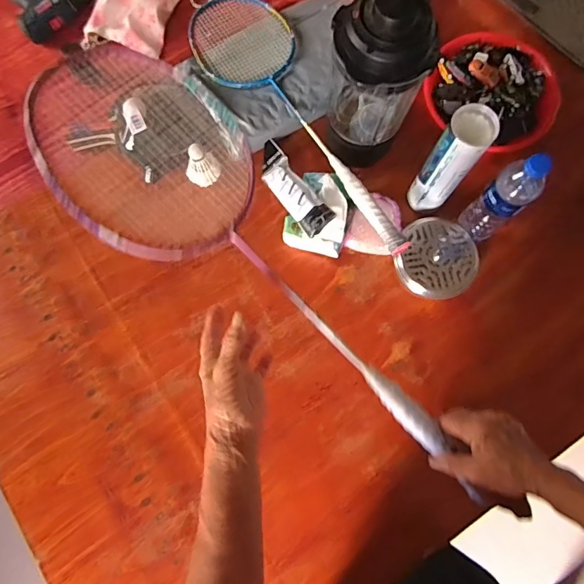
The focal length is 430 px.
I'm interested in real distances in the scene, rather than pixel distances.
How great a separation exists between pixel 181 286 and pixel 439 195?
0.474m

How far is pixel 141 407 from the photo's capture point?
28.41 inches

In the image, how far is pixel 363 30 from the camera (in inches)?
22.13

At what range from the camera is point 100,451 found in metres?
0.710

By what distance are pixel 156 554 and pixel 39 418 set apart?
0.296 m

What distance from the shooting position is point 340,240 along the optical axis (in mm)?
728

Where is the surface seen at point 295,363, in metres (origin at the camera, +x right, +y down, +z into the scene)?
(0.007, 0.124, 0.743)

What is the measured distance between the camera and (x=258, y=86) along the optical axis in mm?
808

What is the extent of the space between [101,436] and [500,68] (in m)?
0.982

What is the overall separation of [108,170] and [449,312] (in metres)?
0.662

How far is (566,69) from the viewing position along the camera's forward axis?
32.47 inches

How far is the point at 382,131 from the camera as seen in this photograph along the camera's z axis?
0.728 metres

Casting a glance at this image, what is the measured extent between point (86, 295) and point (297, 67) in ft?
1.901

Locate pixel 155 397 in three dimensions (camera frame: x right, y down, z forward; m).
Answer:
(-0.231, 0.179, 0.723)

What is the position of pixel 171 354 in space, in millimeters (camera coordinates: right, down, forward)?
(-210, 108, 743)

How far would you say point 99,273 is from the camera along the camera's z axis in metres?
0.773

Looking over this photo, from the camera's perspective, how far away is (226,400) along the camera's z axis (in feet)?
1.279

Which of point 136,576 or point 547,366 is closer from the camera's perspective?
point 136,576

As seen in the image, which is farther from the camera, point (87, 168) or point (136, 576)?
point (87, 168)

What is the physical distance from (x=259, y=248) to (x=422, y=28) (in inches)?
16.37
